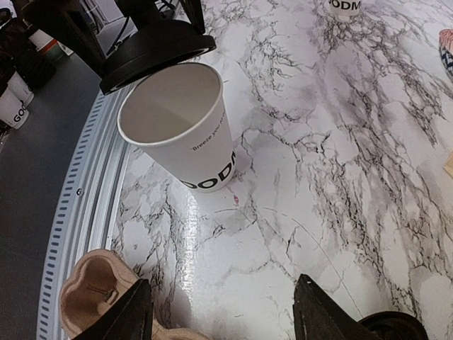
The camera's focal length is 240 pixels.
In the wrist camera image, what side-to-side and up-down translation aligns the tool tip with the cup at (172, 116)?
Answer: Left by 44 mm / up by 36 mm
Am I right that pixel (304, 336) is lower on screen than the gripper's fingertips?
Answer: Yes
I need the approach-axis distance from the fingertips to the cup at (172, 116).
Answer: Around 152 mm
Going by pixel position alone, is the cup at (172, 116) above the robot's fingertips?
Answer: Yes
